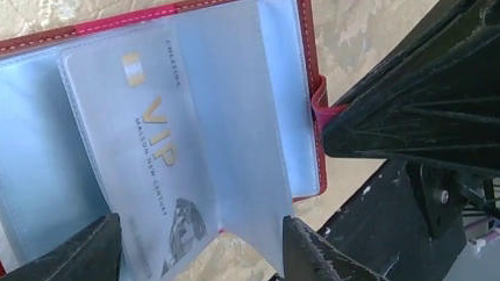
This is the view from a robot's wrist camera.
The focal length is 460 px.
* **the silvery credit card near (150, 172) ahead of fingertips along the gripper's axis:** 2.0cm
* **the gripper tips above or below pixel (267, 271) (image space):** Above
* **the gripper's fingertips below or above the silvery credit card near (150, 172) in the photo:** Below
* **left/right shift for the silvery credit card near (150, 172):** Left: 1.8cm
